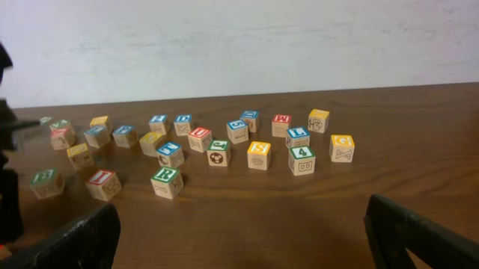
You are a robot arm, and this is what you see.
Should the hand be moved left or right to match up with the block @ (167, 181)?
left
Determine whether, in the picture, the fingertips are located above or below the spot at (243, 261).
above
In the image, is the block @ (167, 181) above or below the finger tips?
above
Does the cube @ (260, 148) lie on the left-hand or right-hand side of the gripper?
right
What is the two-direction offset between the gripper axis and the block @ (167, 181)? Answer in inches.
left: 3.6in; down: 4.7in
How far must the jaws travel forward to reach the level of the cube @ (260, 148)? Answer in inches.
9.8in
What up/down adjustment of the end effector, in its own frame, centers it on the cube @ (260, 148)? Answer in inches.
down: 3.9in
